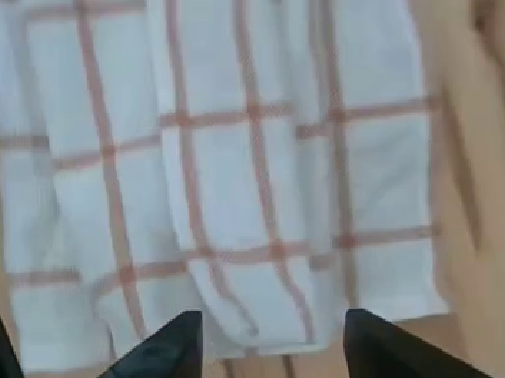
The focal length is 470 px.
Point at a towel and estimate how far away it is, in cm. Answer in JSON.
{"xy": [212, 122], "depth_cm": 20.8}
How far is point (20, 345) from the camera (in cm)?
21.6
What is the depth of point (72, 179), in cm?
21.7
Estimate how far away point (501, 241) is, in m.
0.25
